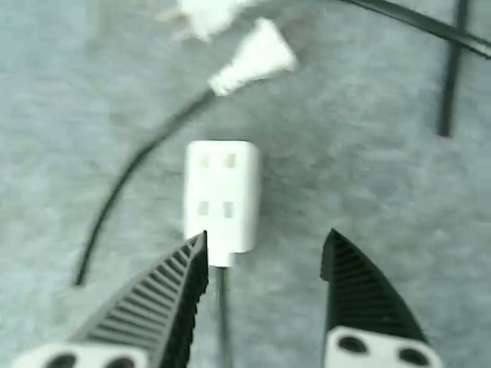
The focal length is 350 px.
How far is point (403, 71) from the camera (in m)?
0.15
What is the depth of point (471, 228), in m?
0.14
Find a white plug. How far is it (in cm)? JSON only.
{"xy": [263, 54], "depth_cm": 16.0}
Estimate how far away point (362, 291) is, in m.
0.10
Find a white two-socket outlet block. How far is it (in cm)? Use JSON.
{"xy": [222, 185], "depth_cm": 15.3}
